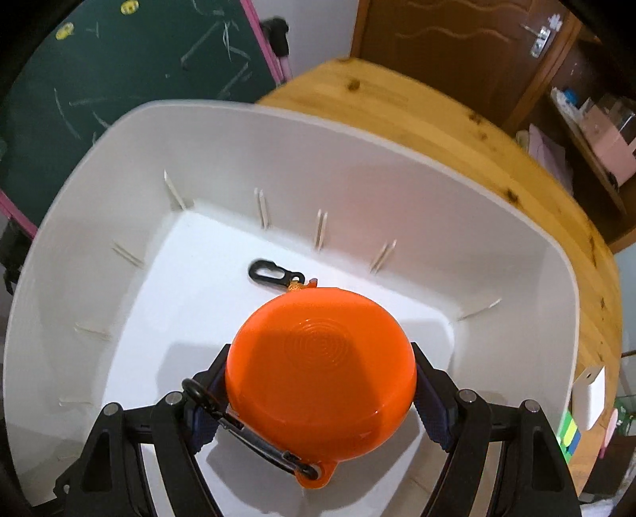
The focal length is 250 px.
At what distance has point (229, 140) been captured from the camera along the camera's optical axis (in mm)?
90

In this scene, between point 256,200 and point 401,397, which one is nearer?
point 401,397

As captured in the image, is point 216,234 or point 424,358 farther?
point 216,234

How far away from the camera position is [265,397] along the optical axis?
0.07 meters

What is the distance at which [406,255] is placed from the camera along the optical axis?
122 mm

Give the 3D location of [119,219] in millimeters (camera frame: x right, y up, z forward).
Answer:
(-125, 39, 110)

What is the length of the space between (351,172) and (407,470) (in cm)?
17.1

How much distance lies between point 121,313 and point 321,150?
0.540 feet

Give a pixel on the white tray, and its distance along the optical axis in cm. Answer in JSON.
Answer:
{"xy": [398, 175], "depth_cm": 8.0}

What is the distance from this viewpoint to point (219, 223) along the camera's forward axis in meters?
0.16

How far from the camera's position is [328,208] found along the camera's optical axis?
0.11m

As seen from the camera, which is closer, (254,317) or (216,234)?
(254,317)

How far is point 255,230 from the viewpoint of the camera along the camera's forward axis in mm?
155

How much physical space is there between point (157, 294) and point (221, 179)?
0.09 metres

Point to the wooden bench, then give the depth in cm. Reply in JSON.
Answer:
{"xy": [457, 115], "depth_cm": 23.4}

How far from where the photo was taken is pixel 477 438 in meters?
0.05

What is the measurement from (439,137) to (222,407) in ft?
0.95

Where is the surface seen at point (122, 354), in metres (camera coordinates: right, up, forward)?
(-0.140, -0.051, 0.125)

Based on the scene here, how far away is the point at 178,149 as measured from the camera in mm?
101
